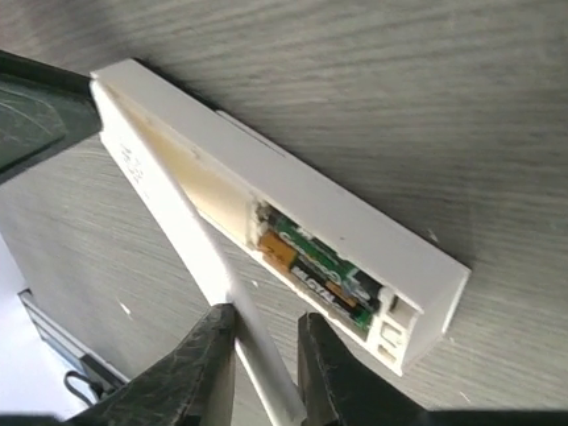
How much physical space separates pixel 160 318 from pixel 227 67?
8.39 inches

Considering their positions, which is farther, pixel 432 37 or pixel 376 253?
pixel 376 253

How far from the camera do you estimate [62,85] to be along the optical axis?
0.212 m

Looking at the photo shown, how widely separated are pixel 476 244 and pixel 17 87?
162mm

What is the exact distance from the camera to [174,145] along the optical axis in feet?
0.619

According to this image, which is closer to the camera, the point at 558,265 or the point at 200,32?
the point at 558,265

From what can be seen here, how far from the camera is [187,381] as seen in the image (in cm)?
9.1

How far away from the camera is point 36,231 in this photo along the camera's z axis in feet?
1.655

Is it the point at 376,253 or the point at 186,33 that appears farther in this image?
the point at 186,33

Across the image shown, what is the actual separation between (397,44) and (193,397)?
9.3cm

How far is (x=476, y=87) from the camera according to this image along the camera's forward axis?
12.5cm

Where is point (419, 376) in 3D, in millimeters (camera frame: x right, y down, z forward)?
(45, 54, 185)

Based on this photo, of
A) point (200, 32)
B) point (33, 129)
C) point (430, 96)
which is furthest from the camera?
point (33, 129)

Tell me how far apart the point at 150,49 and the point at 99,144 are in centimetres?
9.7

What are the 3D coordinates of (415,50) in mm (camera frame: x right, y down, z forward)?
(30, -37, 133)

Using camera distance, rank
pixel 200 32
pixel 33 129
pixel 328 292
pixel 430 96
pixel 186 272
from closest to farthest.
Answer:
pixel 430 96, pixel 328 292, pixel 200 32, pixel 33 129, pixel 186 272

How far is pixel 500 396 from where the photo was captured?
0.161 m

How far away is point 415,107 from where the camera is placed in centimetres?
13.9

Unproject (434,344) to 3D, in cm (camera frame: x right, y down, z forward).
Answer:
(4.5, 3.9, 16.8)

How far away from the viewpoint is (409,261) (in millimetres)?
151

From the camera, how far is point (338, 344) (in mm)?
112

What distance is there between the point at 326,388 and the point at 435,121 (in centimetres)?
7.3

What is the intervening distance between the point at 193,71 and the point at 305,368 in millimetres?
117
